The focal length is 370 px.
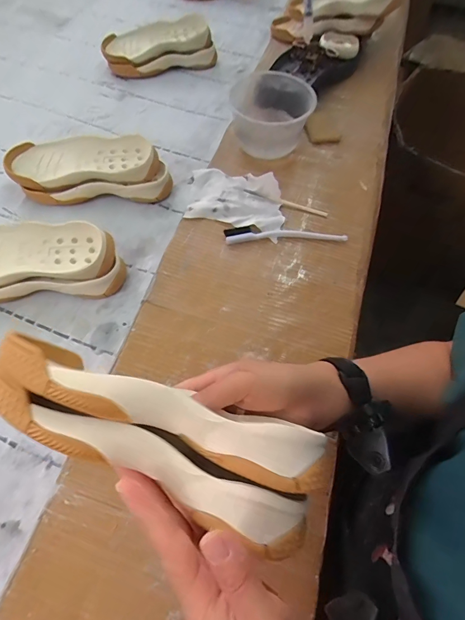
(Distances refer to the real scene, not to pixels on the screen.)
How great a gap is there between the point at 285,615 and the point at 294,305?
330 mm

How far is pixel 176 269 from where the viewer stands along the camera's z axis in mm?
483

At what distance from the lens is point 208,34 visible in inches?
30.13

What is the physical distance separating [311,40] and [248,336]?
2.082 feet

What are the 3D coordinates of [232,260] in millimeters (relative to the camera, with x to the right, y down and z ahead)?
(0, -68, 496)

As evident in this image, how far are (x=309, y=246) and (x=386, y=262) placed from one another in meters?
0.734

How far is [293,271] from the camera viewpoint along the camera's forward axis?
1.614 feet

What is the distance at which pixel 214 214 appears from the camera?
52.6 cm

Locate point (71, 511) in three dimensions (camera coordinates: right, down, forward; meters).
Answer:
(-0.149, 0.188, 0.342)

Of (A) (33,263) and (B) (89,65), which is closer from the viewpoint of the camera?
(A) (33,263)

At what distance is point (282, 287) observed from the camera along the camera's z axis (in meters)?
0.479

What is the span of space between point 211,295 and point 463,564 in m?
0.345

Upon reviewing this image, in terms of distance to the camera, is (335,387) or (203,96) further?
(203,96)

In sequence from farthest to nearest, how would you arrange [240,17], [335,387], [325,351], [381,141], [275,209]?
[240,17]
[381,141]
[275,209]
[325,351]
[335,387]

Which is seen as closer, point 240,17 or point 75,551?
point 75,551

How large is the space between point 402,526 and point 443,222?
94.2cm

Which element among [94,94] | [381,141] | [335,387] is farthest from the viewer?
[94,94]

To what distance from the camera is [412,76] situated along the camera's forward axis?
1.142 meters

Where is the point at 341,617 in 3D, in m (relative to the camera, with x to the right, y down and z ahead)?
(0.070, 0.198, 0.237)

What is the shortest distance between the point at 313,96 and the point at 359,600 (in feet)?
2.010

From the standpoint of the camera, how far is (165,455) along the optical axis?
0.715 feet

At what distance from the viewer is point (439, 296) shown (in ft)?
3.852

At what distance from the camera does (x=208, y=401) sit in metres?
0.274
